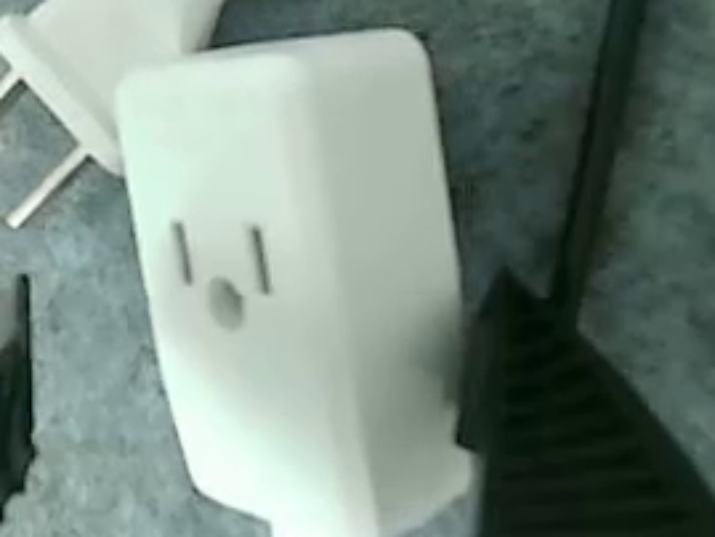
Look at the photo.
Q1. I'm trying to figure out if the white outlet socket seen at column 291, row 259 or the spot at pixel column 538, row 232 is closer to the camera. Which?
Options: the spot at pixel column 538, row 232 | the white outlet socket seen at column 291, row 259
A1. the white outlet socket seen at column 291, row 259

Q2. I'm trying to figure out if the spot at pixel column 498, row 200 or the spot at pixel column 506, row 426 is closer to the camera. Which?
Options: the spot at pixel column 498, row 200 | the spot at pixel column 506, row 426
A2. the spot at pixel column 506, row 426

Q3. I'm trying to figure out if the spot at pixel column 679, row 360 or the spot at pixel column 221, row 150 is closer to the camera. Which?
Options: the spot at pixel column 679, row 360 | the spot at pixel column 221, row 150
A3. the spot at pixel column 221, row 150

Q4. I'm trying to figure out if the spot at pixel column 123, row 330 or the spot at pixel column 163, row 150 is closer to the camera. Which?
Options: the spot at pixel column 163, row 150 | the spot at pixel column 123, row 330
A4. the spot at pixel column 163, row 150

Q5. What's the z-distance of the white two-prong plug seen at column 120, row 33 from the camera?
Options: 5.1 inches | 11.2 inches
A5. 5.1 inches

